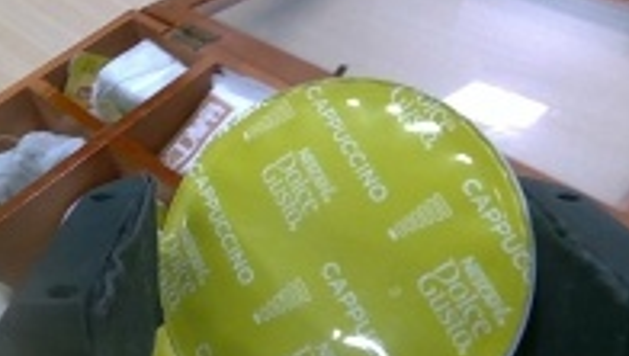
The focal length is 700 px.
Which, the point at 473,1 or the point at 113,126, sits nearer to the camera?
the point at 113,126

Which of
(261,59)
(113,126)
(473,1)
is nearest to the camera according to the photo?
(113,126)

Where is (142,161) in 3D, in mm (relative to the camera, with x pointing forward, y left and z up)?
(271, 68, 6)

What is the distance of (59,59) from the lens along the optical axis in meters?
0.327

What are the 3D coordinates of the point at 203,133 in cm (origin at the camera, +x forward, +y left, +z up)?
(29.8, 4.8, 1.9)

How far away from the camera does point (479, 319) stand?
8.4cm

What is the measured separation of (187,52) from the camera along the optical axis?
32.0cm

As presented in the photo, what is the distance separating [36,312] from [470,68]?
316 millimetres

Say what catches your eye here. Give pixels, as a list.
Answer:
- capsule (341, 261)

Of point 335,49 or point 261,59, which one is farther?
point 335,49

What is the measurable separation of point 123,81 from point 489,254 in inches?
10.22

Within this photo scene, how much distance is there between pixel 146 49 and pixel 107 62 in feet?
0.080

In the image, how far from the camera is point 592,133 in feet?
1.003

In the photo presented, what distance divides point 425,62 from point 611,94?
89mm

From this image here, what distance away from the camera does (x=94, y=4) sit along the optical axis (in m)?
0.451

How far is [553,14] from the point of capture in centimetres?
37.0

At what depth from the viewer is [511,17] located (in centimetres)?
37.4

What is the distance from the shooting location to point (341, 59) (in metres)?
0.357
